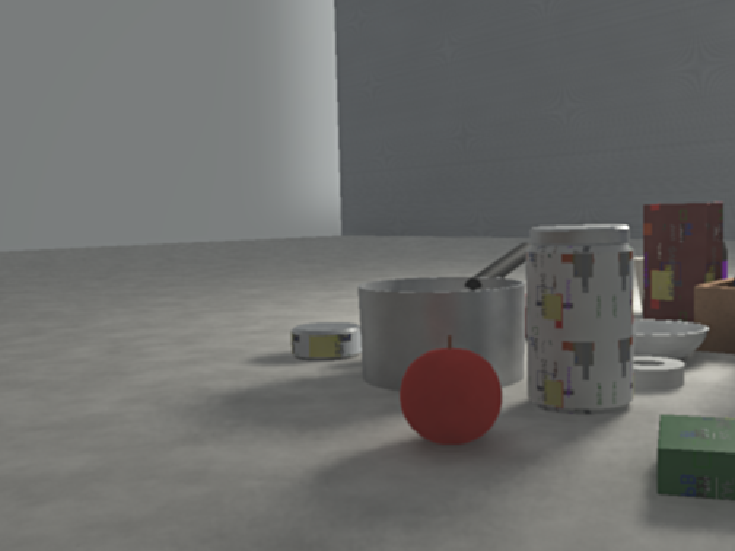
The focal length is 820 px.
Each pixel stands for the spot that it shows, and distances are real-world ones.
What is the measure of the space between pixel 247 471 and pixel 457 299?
0.928ft

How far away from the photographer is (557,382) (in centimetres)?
67.1

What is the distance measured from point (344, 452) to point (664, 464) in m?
0.219

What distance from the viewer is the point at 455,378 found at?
1.866ft

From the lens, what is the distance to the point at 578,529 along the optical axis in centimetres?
43.2

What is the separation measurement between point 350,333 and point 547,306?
0.333 m

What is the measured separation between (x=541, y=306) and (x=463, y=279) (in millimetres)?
241

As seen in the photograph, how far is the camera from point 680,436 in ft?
1.639

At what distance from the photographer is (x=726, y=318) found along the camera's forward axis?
914 mm

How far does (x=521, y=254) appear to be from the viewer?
39.78 inches

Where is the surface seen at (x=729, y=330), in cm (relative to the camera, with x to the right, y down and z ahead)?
(40.6, 6.1, 91.3)

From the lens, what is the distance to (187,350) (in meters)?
1.055

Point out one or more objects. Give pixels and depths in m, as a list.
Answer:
- jar [579, 318]: 0.659 m
- bowl [670, 341]: 0.849 m

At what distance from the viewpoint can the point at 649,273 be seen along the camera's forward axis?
3.585 ft

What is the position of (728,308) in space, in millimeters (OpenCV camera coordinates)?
(404, 37, 912)
